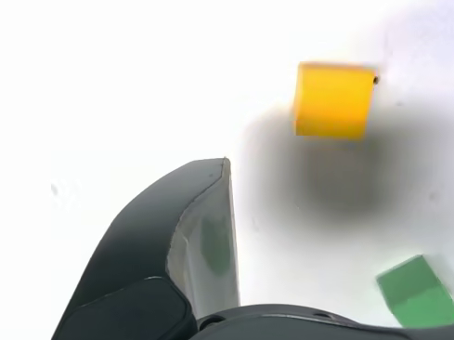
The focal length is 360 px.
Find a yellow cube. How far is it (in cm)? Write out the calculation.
Position in the image: (333, 93)
Edges: (296, 97), (370, 105)
Span in the image = √((370 − 296)² + (105 − 97)²) = 74 px
True span ≈ 4.3 cm
Distance from the camera = focal length × true span ÷ span in the image = 360 × 4.3 ÷ 74 = 20.9 cm
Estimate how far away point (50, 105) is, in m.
0.275
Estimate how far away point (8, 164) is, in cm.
30.1
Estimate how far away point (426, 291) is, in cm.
25.8
